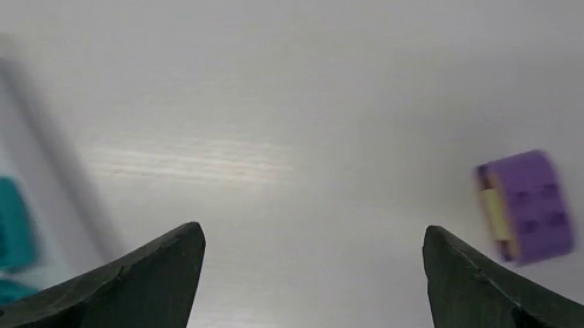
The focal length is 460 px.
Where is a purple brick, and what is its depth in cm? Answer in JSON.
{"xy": [525, 183], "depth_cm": 25.0}
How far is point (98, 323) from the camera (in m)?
0.086
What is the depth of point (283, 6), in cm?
32.4
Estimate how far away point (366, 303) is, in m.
0.309
